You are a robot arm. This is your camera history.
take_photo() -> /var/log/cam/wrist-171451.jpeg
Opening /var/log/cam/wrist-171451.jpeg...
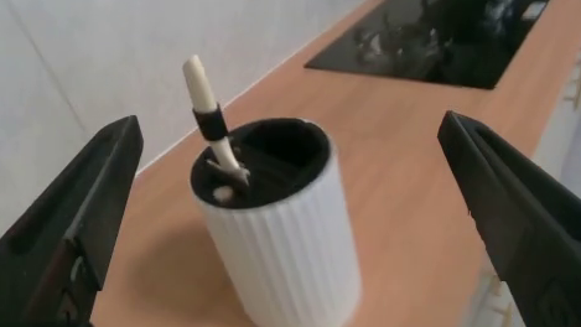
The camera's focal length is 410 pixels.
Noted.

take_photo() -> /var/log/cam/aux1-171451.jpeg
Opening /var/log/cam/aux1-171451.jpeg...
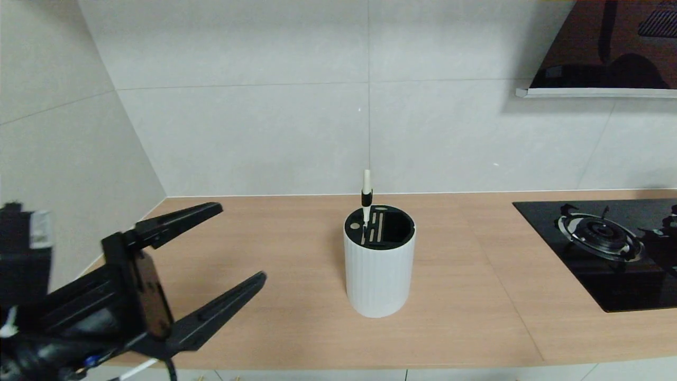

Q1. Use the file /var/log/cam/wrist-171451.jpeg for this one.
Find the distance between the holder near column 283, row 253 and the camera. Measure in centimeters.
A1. Around 38.3 cm.

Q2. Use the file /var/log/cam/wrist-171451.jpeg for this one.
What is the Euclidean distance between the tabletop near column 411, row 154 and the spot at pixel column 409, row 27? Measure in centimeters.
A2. Around 51.7 cm.

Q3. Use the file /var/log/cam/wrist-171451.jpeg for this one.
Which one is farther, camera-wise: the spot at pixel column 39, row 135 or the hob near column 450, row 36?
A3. The hob near column 450, row 36.

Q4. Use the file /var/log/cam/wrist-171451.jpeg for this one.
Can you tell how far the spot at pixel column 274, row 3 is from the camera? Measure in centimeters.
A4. Around 94.4 cm.

